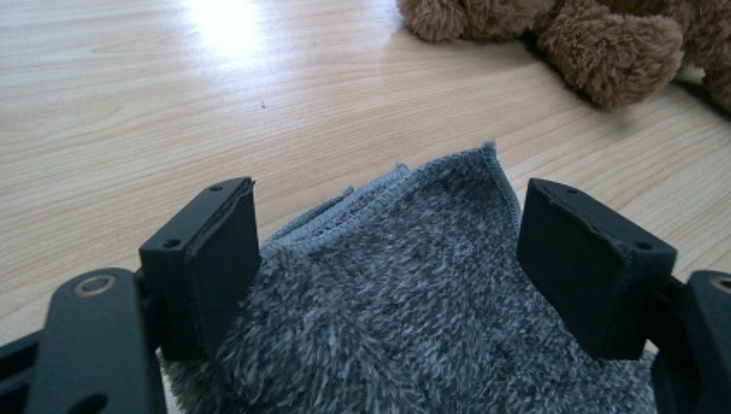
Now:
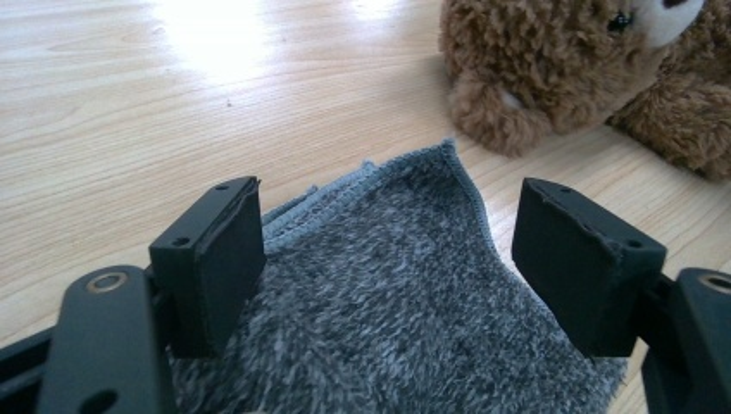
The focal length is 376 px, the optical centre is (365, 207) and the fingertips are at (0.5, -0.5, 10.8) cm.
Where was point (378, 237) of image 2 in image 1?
[417, 238]
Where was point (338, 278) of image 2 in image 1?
[378, 278]
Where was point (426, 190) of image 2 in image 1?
[463, 193]
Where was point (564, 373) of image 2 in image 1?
[606, 379]
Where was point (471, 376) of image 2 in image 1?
[512, 379]
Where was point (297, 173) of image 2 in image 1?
[331, 174]
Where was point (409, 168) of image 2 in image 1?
[447, 170]
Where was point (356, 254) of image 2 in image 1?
[395, 254]
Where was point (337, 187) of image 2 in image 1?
[372, 188]
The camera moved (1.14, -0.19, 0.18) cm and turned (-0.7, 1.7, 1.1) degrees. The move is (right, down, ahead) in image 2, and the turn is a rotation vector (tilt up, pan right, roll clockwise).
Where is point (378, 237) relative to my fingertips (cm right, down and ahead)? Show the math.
Match in image 1: (417, 238)
Lens distortion: small
Corrected for the turn = (417, 238) rotated by (0.7, -1.7, -1.1) degrees = (406, 232)
Parallax in x = 406 - 378 = 28 px
Pixels from centre = 406 - 365 = 41 px
Depth = (focal length * move right - pixels from centre * move ahead) / parallax = (376 * 1.14 - 41 * 0.18) / 28 = (428.64 - 7.38) / 28 = 421.26 / 28 = 15.0 cm
Right of the camera = (x - centre x) * depth / focal length = (378 - 365) * 15.0 / 376 = 0.5 cm
Down from the camera = (y - centre y) * depth / focal length = (237 - 207) * 15.0 / 376 = 1.2 cm
From the fingertips = (right, down, depth) - fingertips = (0.5, 1.2, 15.0) - (0.5, -0.5, 10.8) = (0.0, 1.7, 4.2) cm
Is that point where the fingertips would close? no
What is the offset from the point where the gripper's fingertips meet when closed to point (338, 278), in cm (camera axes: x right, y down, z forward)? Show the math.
Match in image 1: (378, 278)
Lens distortion: small
Corrected for the turn = (378, 278) rotated by (0.7, -1.7, -1.1) degrees = (368, 273)
Parallax in x = 368 - 338 = 30 px
Pixels from centre = 368 - 365 = 3 px
Depth = (focal length * move right - pixels from centre * move ahead) / parallax = (376 * 1.14 - 3 * 0.18) / 30 = (428.64 - 0.54) / 30 = 428.1 / 30 = 14.3 cm
Right of the camera = (x - centre x) * depth / focal length = (338 - 365) * 14.3 / 376 = -1.0 cm
Down from the camera = (y - centre y) * depth / focal length = (278 - 207) * 14.3 / 376 = 2.7 cm
From the fingertips = (right, down, depth) - fingertips = (-1.0, 2.7, 14.3) - (0.5, -0.5, 10.8) = (-1.5, 3.2, 3.5) cm
Is that point where the fingertips would close? no
